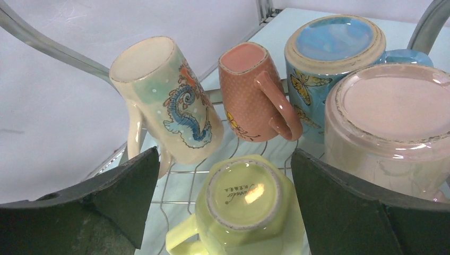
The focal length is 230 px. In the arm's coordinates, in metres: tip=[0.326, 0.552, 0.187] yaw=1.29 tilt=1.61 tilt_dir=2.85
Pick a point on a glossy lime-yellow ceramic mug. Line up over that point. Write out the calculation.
Glossy lime-yellow ceramic mug: at (245, 221)
Where the gripper would land: (228, 159)
Offset right in the image ≈ 0.010 m
Offset up in the image ≈ -0.041 m
Image right, in the arm's axes = (cos(yaw), sin(yaw)) = (cos(1.29), sin(1.29)) = (0.277, 0.961)
Image up, in the arm's axes = (-sin(yaw), cos(yaw)) = (-0.961, 0.277)
Move = offset right × image right + offset up × image up = 0.010 × (0.277, 0.961) + (-0.041) × (-0.961, 0.277) = (0.042, -0.002) m
New position = tip + move = (0.326, 0.552) + (0.042, -0.002) = (0.368, 0.550) m
Length of the move = √(0.042² + (-0.002)²) = 0.042 m
Lined up to begin with (within 0.02 m)? 0.042 ≥ 0.02, so no
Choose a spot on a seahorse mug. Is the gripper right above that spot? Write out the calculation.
Seahorse mug: at (152, 76)
Where the gripper would land: (228, 159)
Offset right in the image ≈ -0.065 m
Offset up in the image ≈ 0.087 m
Image right, in the arm's axes = (cos(yaw), sin(yaw)) = (cos(1.29), sin(1.29)) = (0.277, 0.961)
Image up, in the arm's axes = (-sin(yaw), cos(yaw)) = (-0.961, 0.277)
Move = offset right × image right + offset up × image up = -0.065 × (0.277, 0.961) + 0.087 × (-0.961, 0.277) = (-0.102, -0.038) m
New position = tip + move = (0.326, 0.552) + (-0.102, -0.038) = (0.224, 0.514) m
Length of the move = √((-0.102)² + (-0.038)²) = 0.109 m
Lined up (within 0.02 m)? 0.109 ≥ 0.02, so no
